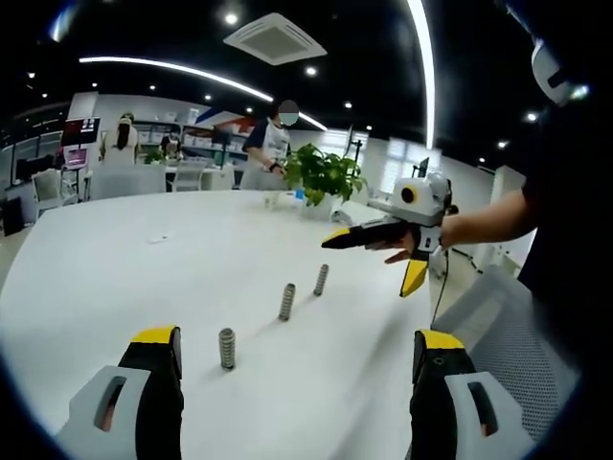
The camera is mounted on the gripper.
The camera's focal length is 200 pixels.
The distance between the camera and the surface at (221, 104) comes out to 402 cm.
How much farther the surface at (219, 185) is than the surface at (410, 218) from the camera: 262 cm.
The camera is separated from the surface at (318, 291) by 35 cm.
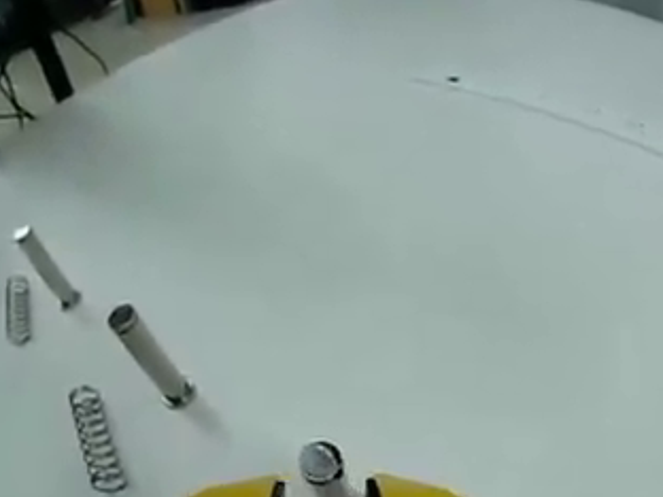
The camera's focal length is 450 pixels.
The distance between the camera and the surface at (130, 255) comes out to 27 cm.
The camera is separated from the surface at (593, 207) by 26 cm.
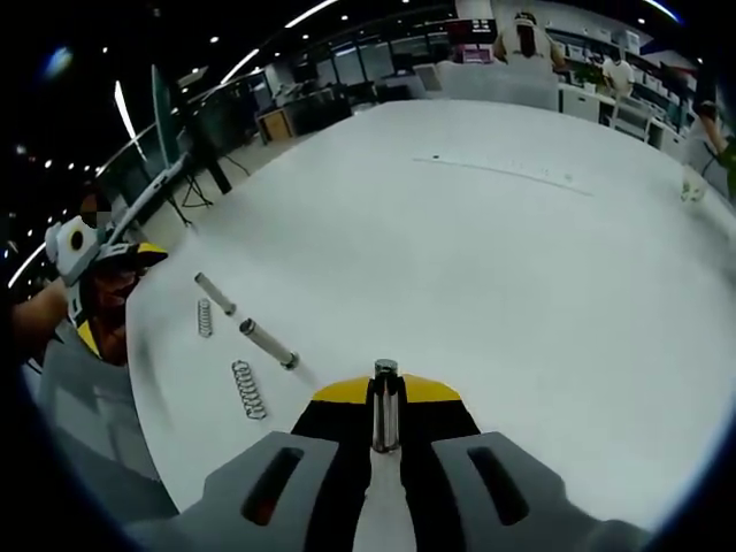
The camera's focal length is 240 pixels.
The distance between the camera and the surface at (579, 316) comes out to 14 cm.
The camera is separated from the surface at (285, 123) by 401 cm.
